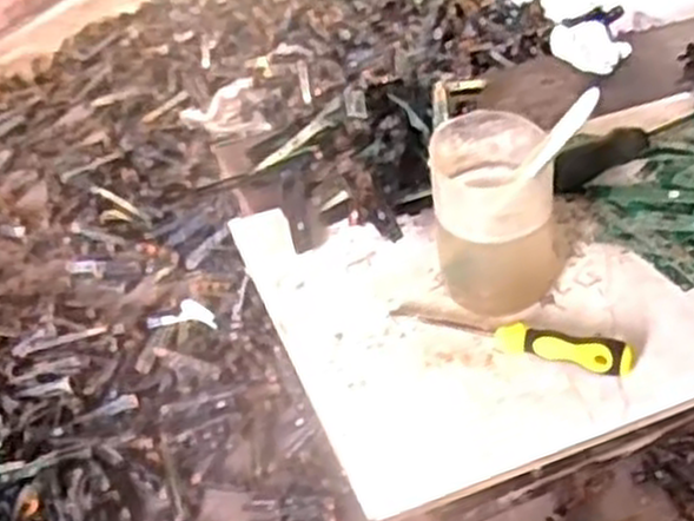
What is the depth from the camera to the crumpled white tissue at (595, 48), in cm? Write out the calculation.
Edges: (554, 26), (619, 64)
True size across the line of sight ≈ 6.8 cm
Size in the image = √((619 - 554)² + (64 - 26)²) = 75 px
Focal length ≈ 940 px
Depth = focal length × true size / size in the image = 940 × 6.8 / 75 = 85.2 cm
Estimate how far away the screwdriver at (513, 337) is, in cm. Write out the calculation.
Edges: (390, 314), (637, 359)
True size across the line of sight ≈ 15.8 cm
Size in the image = √((637 - 390)² + (359 - 314)²) = 251 px
Depth = focal length × true size / size in the image = 940 × 15.8 / 251 = 59.2 cm
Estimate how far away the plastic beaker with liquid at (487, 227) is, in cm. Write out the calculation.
Edges: (482, 109), (506, 317)
True size across the line of sight ≈ 13.4 cm
Size in the image = √((506 - 482)² + (317 - 109)²) = 209 px
Depth = focal length × true size / size in the image = 940 × 13.4 / 209 = 60.3 cm
